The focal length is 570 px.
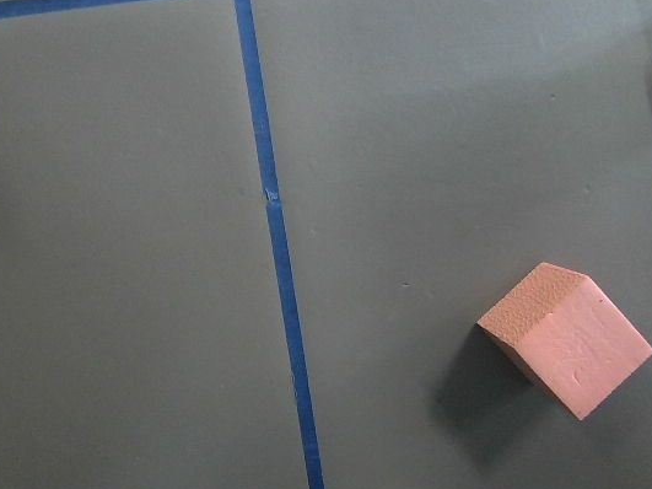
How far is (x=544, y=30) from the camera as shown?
0.36 metres

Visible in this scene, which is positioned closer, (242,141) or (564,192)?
(242,141)

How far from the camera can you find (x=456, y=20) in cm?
35.7

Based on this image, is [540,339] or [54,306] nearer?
[540,339]

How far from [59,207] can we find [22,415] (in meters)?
0.13

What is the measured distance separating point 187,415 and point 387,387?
0.13 metres

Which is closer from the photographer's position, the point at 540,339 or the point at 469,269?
the point at 540,339

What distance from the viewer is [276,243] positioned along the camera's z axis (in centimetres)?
36.0

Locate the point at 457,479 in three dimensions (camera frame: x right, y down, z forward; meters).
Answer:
(0.088, 0.157, 0.386)

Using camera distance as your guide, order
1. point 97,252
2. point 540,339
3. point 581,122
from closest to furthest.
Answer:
1. point 540,339
2. point 97,252
3. point 581,122

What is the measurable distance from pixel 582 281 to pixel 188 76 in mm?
260

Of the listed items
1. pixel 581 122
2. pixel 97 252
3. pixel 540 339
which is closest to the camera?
pixel 540 339

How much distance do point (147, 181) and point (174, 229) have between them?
0.03 meters

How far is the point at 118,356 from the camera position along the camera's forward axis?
1.168 feet

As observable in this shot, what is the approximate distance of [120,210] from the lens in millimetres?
348

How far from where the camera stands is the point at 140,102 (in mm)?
343

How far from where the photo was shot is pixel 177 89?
344mm

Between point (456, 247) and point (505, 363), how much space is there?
0.09m

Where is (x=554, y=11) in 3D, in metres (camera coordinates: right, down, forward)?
(0.146, -0.148, 0.363)

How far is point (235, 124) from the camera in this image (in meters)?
0.35

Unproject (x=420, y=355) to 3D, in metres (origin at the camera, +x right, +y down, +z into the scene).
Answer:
(0.062, 0.073, 0.376)

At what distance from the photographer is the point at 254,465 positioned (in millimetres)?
371

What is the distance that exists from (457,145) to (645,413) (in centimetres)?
22.6
